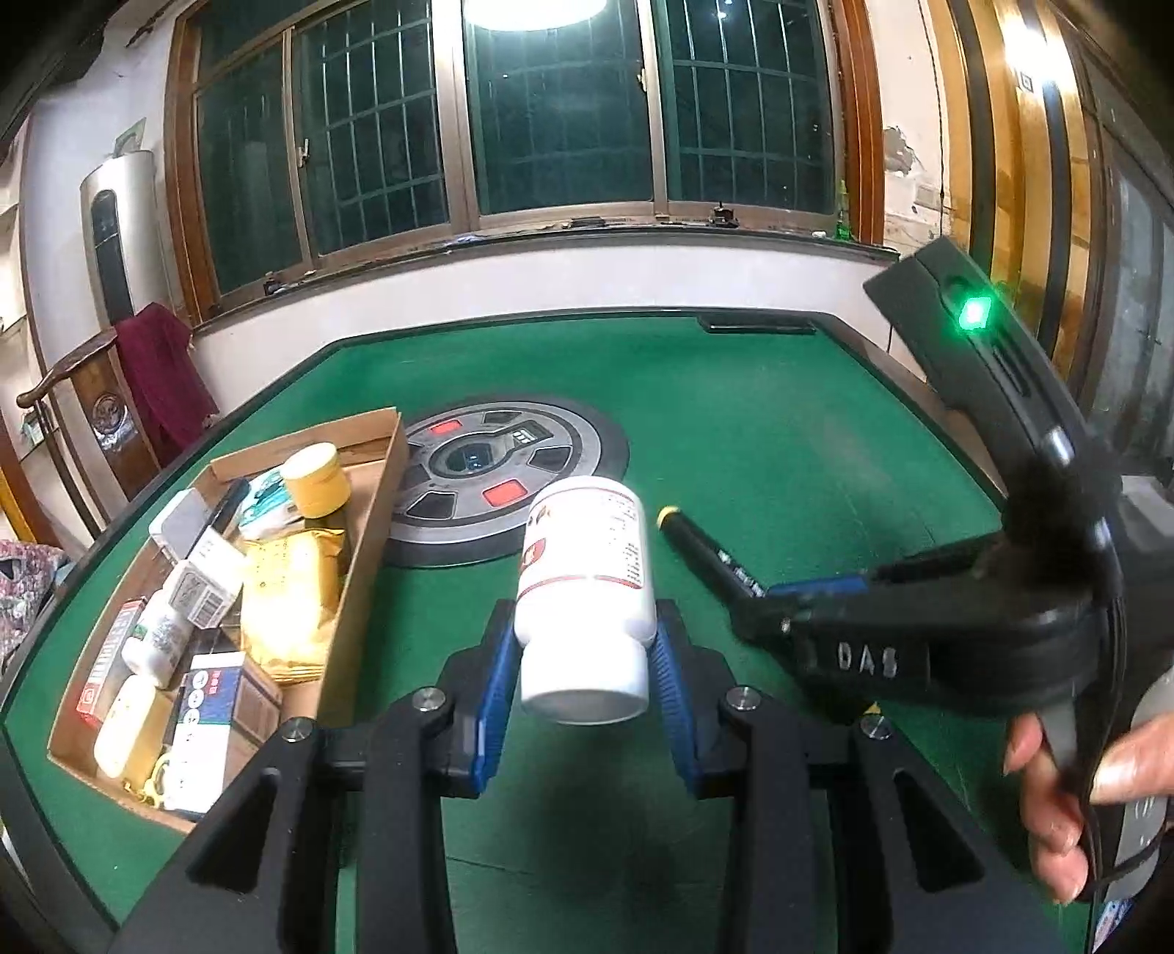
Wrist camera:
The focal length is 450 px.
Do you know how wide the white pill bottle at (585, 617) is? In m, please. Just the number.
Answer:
0.033
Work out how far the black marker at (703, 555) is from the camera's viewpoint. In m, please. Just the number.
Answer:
0.204
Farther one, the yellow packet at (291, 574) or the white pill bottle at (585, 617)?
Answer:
yellow packet
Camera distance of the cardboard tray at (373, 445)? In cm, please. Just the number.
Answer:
32.5
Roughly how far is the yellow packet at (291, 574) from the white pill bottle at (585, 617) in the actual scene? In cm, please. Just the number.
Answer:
16.2
